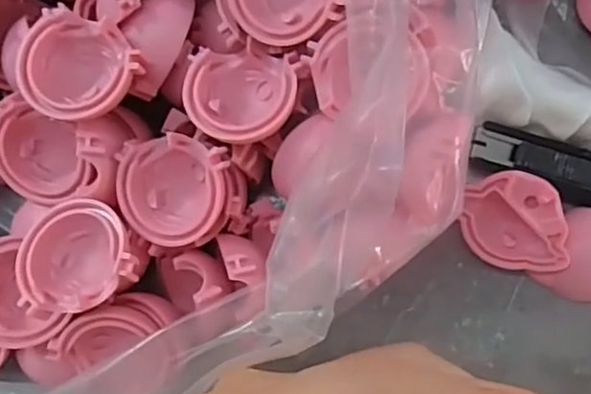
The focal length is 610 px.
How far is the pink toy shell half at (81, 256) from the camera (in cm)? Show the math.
Endpoints: (15, 257), (148, 257)
True span ≈ 3.5 cm
Apparent span = 148 - 15 = 133 px
Depth = focal length · true span / apparent span = 610 · 3.5 / 133 = 16.1 cm
